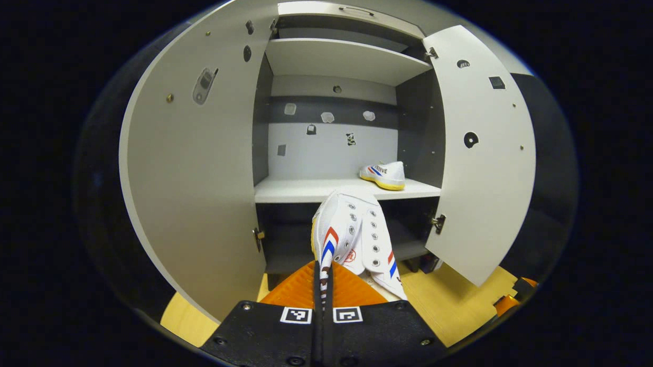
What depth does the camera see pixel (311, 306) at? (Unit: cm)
~7.4 cm

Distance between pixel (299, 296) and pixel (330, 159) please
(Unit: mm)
~620 mm

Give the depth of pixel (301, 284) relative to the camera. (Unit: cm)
~10.0 cm

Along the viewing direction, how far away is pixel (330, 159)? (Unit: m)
~0.674 m

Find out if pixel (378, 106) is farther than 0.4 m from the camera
Yes

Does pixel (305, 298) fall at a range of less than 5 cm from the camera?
No

